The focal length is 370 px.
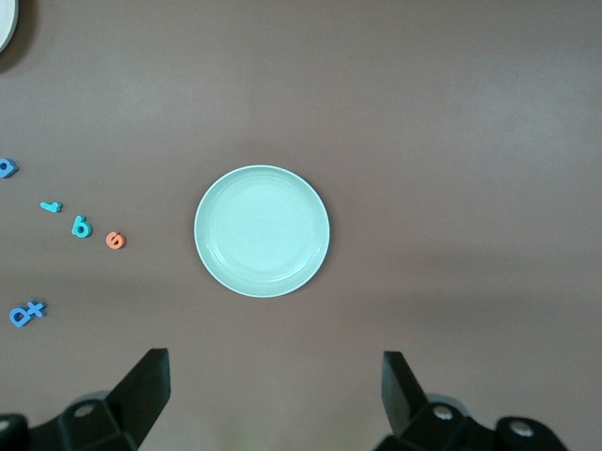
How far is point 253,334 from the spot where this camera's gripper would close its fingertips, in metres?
0.446

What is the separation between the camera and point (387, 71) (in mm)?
512

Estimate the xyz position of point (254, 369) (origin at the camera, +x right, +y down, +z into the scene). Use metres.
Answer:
(-0.081, 0.237, 0.601)

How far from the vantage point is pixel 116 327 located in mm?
595

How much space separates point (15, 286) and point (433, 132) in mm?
699

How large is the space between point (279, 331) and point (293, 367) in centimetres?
6.9

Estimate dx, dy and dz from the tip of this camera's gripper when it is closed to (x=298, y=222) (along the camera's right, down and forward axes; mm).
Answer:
(4, -67, 384)

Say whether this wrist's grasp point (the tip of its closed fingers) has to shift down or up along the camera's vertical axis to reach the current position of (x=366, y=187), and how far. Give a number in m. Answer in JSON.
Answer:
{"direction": "up", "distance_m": 0.119}

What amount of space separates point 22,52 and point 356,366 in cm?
69.4

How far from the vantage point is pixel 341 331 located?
584mm

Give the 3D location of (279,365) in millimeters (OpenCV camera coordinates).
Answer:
(-39, 228, 598)

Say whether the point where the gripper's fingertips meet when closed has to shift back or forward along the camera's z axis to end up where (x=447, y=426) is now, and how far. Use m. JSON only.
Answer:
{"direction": "back", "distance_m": 0.065}

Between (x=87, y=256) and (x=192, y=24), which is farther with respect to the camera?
(x=87, y=256)

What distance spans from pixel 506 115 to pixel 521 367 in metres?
0.401

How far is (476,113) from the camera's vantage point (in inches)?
20.41

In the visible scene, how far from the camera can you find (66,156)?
1.791ft

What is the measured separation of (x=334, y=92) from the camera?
1.702 ft

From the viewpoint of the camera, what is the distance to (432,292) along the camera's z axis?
56.8 centimetres

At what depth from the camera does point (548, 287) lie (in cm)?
56.1

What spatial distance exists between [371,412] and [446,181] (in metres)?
0.399

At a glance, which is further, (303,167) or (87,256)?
(87,256)

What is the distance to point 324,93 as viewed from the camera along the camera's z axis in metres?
0.519

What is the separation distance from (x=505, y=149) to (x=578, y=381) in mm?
399

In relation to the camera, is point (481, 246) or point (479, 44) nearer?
point (479, 44)

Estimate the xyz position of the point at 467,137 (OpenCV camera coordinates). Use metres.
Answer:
(0.239, -0.130, 0.525)
